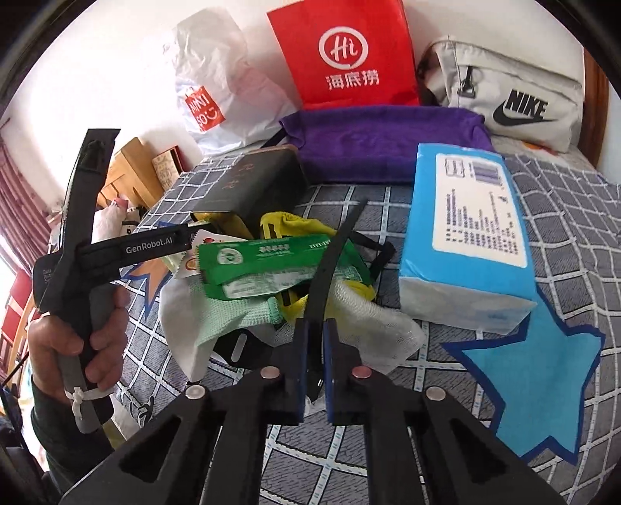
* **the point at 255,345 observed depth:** 14.9 centimeters
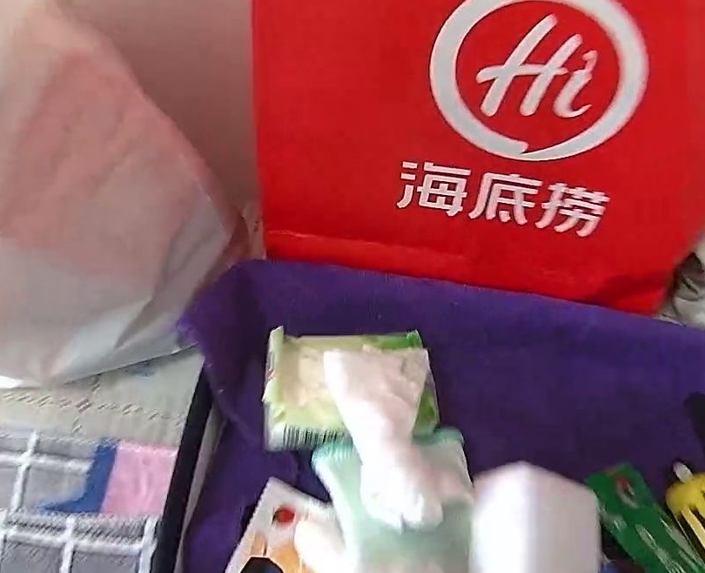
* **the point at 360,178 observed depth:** 24.2 centimeters
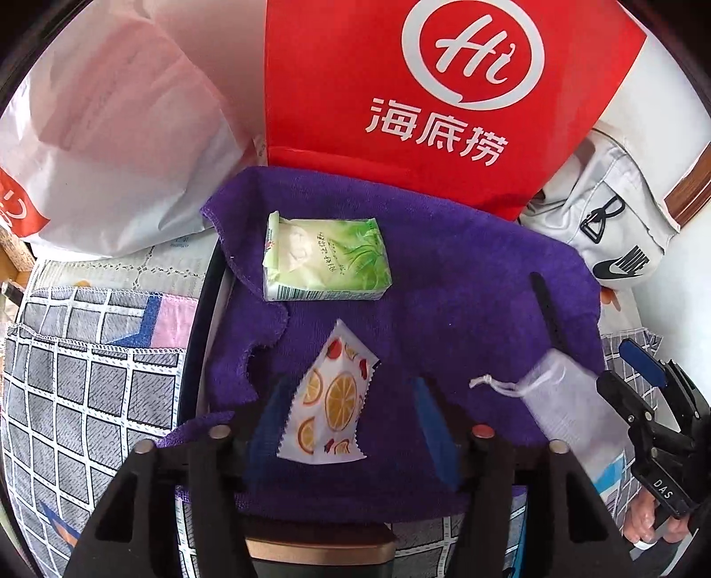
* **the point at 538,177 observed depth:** 16.2 centimeters
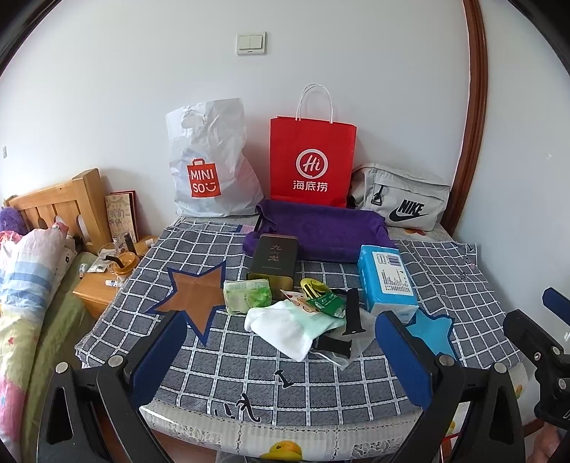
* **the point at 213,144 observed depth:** 48.6 centimeters
